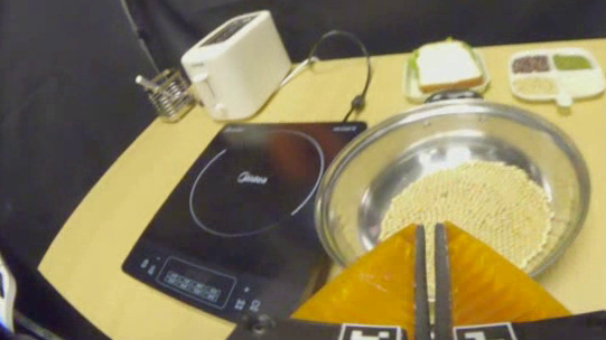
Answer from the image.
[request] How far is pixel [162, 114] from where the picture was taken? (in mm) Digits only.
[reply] 813
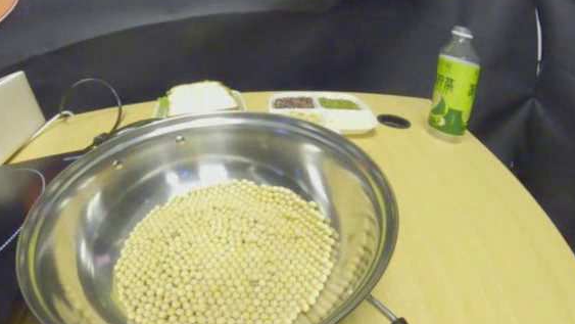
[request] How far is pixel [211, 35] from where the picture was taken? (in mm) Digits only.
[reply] 684
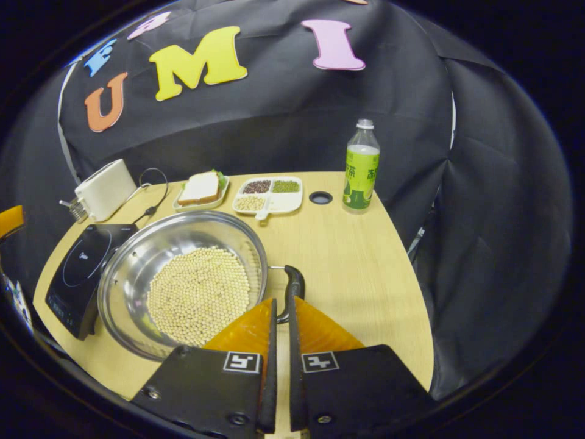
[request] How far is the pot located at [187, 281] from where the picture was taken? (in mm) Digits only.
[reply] 281
